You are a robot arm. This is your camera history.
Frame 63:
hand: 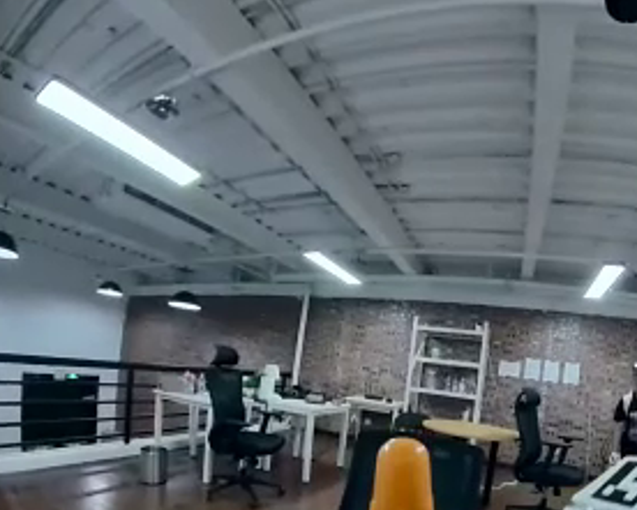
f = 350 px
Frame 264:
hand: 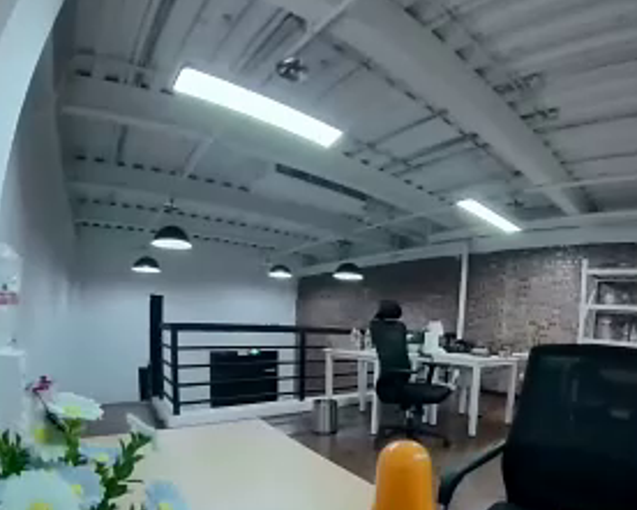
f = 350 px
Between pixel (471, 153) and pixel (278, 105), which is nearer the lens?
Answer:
Pixel (278, 105) is in front.
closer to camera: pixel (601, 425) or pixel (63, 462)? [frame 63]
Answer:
Looks like pixel (63, 462).
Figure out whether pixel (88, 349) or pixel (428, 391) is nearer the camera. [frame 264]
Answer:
That would be pixel (428, 391).
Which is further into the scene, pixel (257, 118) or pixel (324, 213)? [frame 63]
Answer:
Pixel (324, 213) is further away.
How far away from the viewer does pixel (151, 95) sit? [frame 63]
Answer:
It's about 6.4 ft away.
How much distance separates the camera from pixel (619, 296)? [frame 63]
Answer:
Roughly 12.2 ft.
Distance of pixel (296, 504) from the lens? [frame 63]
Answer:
The depth is 7.8 ft.
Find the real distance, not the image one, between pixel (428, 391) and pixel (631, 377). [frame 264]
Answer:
It's about 6.3 ft.
